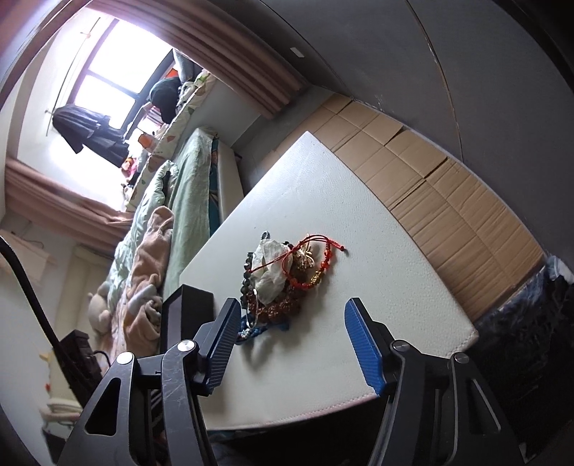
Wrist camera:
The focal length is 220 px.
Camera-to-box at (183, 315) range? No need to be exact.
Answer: Approx. 290 millimetres.
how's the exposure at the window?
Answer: blown out, very bright
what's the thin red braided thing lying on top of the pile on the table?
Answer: a cord bracelet
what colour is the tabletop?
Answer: The tabletop is white.
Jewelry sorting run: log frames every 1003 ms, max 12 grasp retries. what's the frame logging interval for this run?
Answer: 1003 ms
